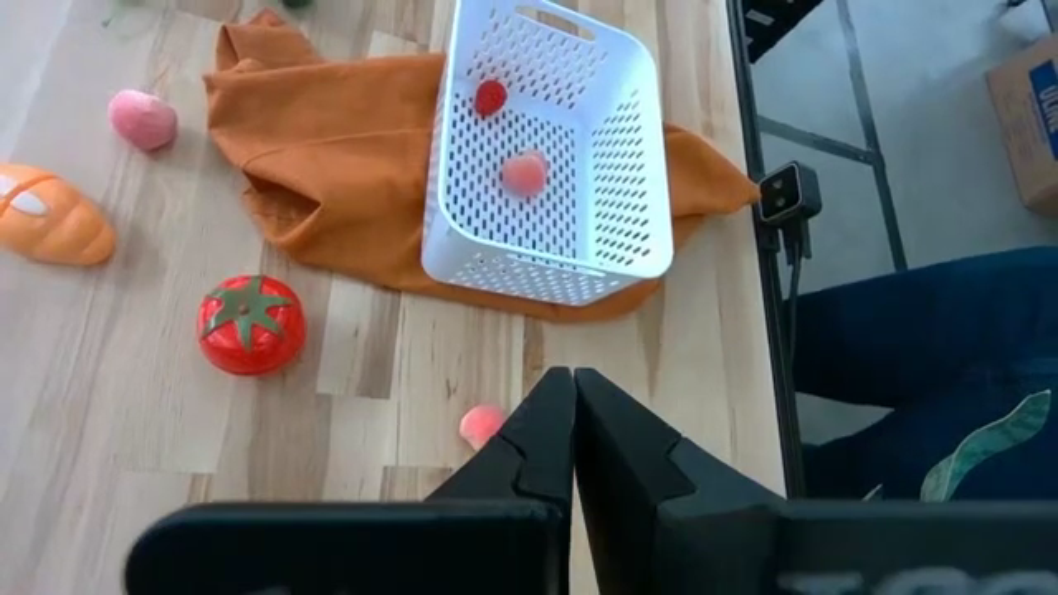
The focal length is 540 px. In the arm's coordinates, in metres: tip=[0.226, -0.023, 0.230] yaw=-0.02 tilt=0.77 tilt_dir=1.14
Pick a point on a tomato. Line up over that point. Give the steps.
Tomato: at (252, 316)
Where the gripper would land: (404, 463)
Error right in the picture ≈ -0.090 m
Error up in the picture ≈ 0.068 m
Picture right, in the arm's axes = (cos(yaw), sin(yaw)) = (cos(-0.02), sin(-0.02)) = (1.000, -0.020)
Picture up, in the arm's axes = (-sin(yaw), cos(yaw)) = (0.020, 1.000)
Move = error right × picture right + error up × picture up = -0.090 × (1.000, -0.020) + 0.068 × (0.020, 1.000) = (-0.089, 0.070) m
Target = tip + move = (0.226, -0.023) + (-0.089, 0.070) = (0.137, 0.047) m
Distance to move = √((-0.089)² + 0.070²) = 0.113 m
Lined up before moving (within 0.02 m)? 0.113 ≥ 0.02, so no
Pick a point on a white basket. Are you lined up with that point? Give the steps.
White basket: at (498, 228)
Where the gripper would land: (404, 463)
Error right in the picture ≈ 0.053 m
Error up in the picture ≈ 0.164 m
Picture right, in the arm's axes = (cos(yaw), sin(yaw)) = (cos(-0.02), sin(-0.02)) = (1.000, -0.020)
Picture up, in the arm's axes = (-sin(yaw), cos(yaw)) = (0.020, 1.000)
Move = error right × picture right + error up × picture up = 0.053 × (1.000, -0.020) + 0.164 × (0.020, 1.000) = (0.056, 0.163) m
Target = tip + move = (0.226, -0.023) + (0.056, 0.163) = (0.282, 0.140) m
Distance to move = √(0.056² + 0.163²) = 0.172 m
Lined up (within 0.02 m)? 0.172 ≥ 0.02, so no
